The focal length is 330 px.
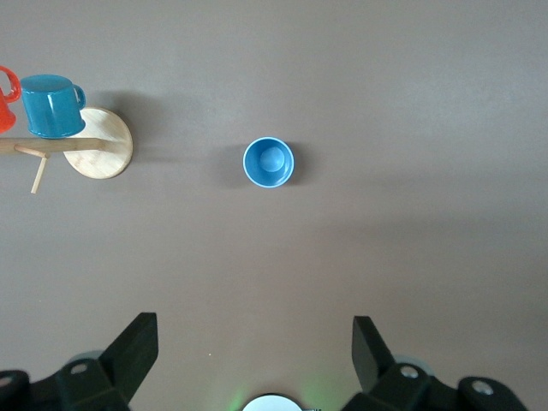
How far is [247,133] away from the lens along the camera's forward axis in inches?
23.86

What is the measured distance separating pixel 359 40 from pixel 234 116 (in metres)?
0.252

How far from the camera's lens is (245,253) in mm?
653

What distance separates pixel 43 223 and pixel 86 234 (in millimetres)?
88

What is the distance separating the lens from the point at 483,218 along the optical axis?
62.5 centimetres

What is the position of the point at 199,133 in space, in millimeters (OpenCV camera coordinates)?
(-142, -139, 608)

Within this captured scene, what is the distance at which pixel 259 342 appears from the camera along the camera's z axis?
69.3cm

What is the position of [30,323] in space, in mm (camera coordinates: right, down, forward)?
(-522, 242, 698)

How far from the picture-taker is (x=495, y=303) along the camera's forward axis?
660mm

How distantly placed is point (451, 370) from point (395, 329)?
0.516ft

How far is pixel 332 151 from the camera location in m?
0.608

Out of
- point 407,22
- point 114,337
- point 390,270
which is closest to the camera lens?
point 407,22

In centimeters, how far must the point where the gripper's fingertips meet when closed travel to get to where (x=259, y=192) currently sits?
47.4

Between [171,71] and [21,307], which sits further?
[21,307]

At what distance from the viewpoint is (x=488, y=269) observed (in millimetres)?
645

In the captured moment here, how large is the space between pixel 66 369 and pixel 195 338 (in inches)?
25.15

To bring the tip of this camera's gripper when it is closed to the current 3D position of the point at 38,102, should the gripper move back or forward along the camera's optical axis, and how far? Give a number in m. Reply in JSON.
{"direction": "forward", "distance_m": 0.285}

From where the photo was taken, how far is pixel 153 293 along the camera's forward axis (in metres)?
0.677

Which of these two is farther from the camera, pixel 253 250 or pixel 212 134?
pixel 253 250

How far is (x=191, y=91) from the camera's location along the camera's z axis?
1.946ft

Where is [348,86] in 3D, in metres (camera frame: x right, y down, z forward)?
(0.127, -0.216, 0.583)

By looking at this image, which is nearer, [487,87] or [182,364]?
[487,87]

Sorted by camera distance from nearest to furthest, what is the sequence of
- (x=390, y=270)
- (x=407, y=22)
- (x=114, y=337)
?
(x=407, y=22)
(x=390, y=270)
(x=114, y=337)

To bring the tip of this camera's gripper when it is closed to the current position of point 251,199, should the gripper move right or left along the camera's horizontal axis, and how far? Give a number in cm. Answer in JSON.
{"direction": "left", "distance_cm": 3.8}

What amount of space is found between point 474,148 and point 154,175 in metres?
0.594

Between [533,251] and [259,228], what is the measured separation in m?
0.531

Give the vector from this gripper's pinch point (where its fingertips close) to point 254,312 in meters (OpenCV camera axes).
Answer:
(-0.035, 0.150, 0.515)
